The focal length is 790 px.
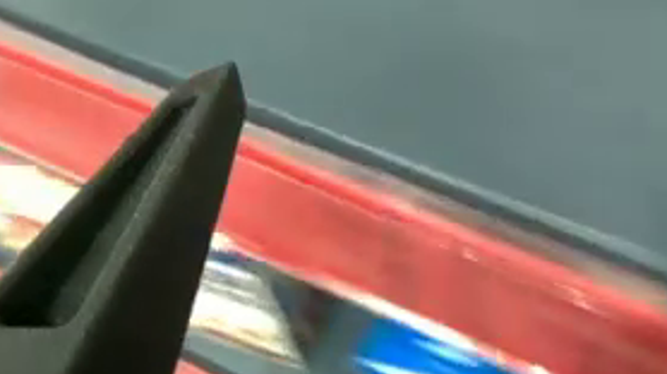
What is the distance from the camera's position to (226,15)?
29.2 centimetres

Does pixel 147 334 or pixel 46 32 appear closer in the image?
pixel 147 334

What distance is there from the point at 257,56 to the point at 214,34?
0.020 metres

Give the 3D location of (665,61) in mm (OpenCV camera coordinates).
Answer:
(115, -44, 256)

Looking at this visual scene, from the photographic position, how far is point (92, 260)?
0.312 feet

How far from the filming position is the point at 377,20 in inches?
11.11

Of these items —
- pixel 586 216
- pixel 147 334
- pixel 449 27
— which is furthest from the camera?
pixel 449 27

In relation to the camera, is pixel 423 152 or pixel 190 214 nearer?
pixel 190 214

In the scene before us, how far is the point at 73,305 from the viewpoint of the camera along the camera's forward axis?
3.55 inches

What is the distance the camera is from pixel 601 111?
249 millimetres

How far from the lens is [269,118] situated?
26.6 cm

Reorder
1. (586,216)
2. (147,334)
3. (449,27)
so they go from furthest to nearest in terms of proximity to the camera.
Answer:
(449,27) > (586,216) > (147,334)

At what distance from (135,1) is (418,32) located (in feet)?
0.345

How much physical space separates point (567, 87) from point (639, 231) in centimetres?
5.8

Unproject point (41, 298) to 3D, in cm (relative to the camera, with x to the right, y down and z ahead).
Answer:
(-3.0, 1.1, 9.1)

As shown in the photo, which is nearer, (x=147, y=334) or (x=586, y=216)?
(x=147, y=334)

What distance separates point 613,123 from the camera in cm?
24.5

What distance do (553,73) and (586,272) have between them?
0.089 metres

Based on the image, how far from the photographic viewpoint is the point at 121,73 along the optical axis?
28.4cm

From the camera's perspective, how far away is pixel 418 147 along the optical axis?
25.0 cm

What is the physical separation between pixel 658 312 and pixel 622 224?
44mm

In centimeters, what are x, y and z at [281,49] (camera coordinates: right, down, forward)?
(-1.7, -4.9, 28.0)
